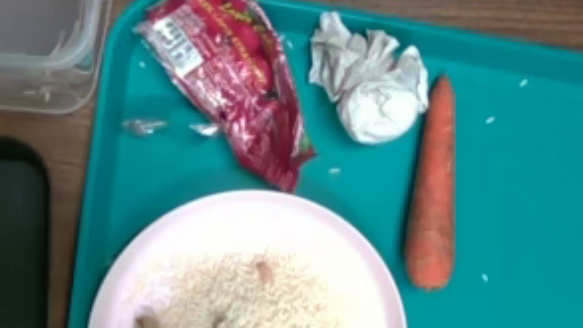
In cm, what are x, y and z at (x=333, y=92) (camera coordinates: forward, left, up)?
(38.4, -2.4, 4.1)

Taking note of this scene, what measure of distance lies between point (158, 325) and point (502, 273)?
219 mm

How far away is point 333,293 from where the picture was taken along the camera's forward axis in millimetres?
384

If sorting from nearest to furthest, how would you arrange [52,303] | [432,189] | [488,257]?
[52,303] → [432,189] → [488,257]

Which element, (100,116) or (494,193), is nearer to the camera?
(100,116)

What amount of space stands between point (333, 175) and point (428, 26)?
107mm

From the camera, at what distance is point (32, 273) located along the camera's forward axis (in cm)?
36.0

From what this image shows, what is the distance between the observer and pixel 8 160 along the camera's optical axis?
363mm

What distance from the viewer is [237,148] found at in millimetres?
374

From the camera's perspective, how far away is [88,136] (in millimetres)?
375

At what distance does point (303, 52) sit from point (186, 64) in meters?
0.072

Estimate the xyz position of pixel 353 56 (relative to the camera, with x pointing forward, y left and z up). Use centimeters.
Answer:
(37.8, -3.5, 6.0)

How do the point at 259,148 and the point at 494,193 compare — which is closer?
the point at 259,148

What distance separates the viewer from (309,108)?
15.69 inches

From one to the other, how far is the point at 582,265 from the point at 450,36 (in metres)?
0.172

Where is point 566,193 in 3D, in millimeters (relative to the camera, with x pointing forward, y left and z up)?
(426, -178, -20)

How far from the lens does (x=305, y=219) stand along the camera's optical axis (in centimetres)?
37.8

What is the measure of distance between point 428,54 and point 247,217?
153mm

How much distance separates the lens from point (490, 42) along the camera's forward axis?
0.410 m

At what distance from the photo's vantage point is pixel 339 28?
1.259 feet

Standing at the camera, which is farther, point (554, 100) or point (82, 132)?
point (554, 100)

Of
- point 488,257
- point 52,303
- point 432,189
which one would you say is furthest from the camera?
point 488,257

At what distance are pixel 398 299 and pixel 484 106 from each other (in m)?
0.136
